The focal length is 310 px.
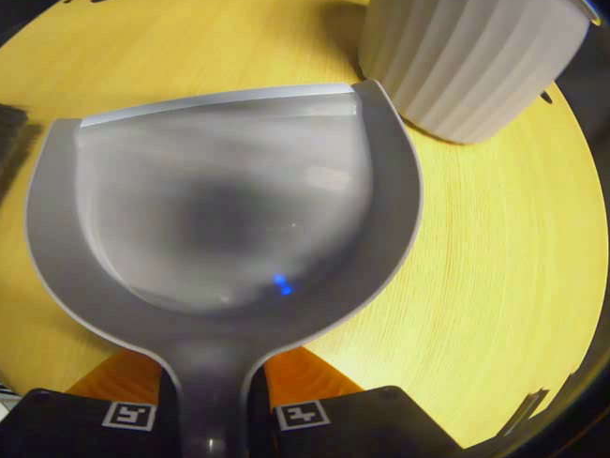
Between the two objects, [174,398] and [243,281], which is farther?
[243,281]

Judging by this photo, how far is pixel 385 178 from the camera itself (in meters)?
0.15

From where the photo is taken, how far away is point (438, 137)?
24.6 centimetres

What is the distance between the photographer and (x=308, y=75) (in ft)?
0.83

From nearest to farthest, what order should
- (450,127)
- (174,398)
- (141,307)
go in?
(174,398) → (141,307) → (450,127)

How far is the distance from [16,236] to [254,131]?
21.4 cm

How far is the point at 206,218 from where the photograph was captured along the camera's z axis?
0.15 metres

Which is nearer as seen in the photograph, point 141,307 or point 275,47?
point 141,307

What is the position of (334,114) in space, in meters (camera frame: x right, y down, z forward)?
(0.021, -0.074, 0.165)

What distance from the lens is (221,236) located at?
0.15 m

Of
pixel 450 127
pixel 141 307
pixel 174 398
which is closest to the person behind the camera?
pixel 174 398

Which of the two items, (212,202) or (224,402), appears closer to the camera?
(224,402)

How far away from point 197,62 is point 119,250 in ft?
0.74

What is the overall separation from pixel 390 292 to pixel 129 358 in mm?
161

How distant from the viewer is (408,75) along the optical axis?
0.662ft

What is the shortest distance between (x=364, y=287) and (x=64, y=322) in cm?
19.5

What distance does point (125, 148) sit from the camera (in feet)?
0.48

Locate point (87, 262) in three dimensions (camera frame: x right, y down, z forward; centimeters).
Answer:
(-10.9, 2.3, 12.4)

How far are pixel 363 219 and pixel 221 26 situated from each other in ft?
1.00

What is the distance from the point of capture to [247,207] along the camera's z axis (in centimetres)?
15.6

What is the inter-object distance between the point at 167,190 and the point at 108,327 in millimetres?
90

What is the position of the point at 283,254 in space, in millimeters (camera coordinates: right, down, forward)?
(-11, 15, 155)

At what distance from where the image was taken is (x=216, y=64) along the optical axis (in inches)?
9.54
